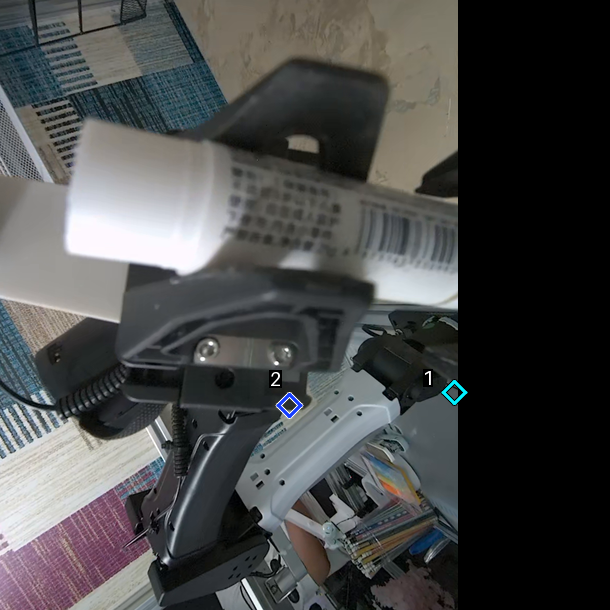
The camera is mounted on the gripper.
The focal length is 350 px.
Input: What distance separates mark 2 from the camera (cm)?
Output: approx. 13 centimetres
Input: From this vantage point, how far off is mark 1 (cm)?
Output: approx. 54 centimetres
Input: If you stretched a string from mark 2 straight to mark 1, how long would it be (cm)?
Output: approx. 52 centimetres
